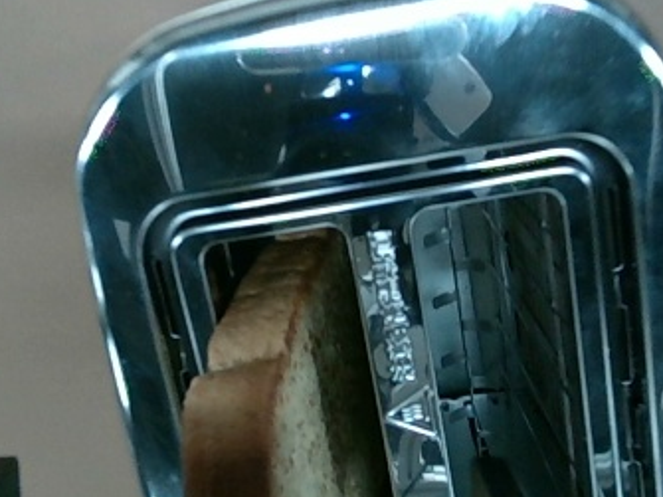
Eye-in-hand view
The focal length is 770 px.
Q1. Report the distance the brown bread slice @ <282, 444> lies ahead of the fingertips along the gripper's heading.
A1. 6 millimetres

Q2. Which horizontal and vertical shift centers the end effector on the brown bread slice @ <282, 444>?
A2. right 7 millimetres; up 3 millimetres

